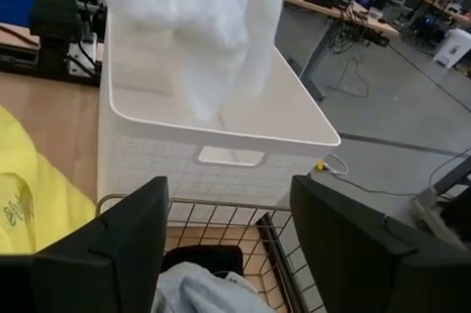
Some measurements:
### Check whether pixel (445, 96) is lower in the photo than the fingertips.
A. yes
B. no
B

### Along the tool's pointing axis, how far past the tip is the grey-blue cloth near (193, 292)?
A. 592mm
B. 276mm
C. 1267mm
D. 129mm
D

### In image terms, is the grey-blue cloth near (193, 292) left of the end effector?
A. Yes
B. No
A

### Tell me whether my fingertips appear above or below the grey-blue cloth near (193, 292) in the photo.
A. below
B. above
B

